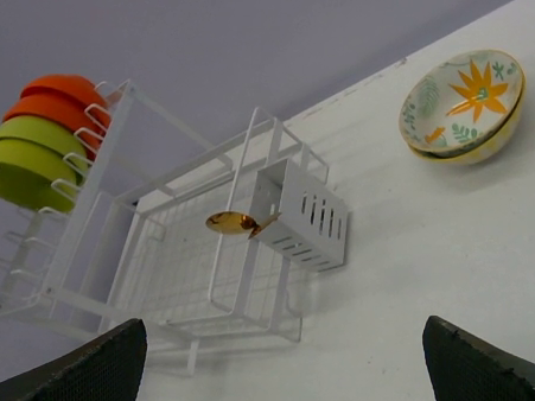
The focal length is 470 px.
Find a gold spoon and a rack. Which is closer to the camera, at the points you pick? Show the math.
Gold spoon: at (233, 223), depth ≈ 43.3 cm
Rack: at (197, 266), depth ≈ 76.3 cm
Comparison: 43.3 < 76.3
Answer: gold spoon
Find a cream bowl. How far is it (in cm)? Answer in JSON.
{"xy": [465, 106], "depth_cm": 49.6}
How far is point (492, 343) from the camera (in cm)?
39.8
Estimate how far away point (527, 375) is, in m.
0.10
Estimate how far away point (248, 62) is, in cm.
70.1
